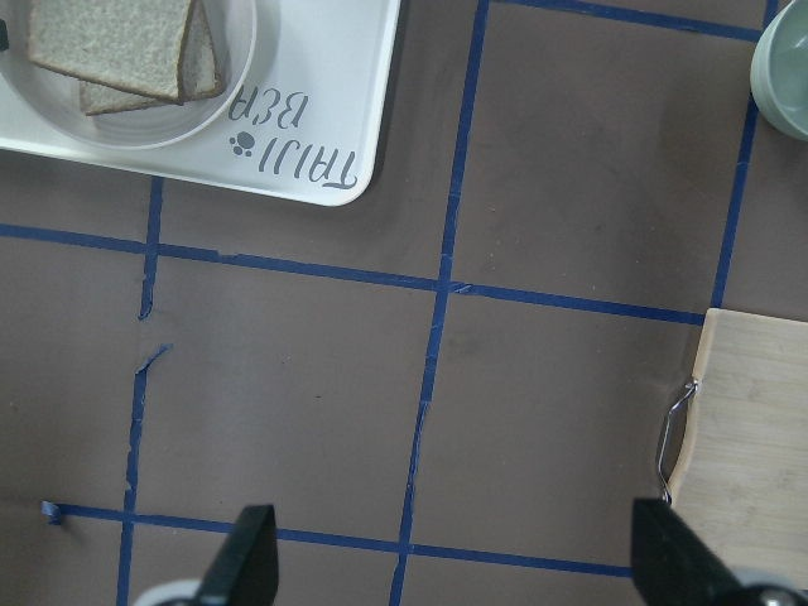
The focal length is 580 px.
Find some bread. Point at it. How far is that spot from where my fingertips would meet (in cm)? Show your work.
Where the fingertips would meet: at (450, 518), depth ≈ 16.0 cm
Bread: at (124, 44), depth ≈ 43.2 cm
Ahead = object depth - fingertip depth = 43.2 - 16.0 = 27.2 cm
Right of the fingertips ≈ -22.4 cm
Down from the fingertips ≈ -24.9 cm
Distance = √(ahead² + right² + down²) = √(27.2² + (-22.4)² + (-24.9)²) = 43.1 cm
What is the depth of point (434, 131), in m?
0.480
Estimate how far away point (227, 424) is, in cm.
50.3
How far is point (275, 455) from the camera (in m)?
0.509
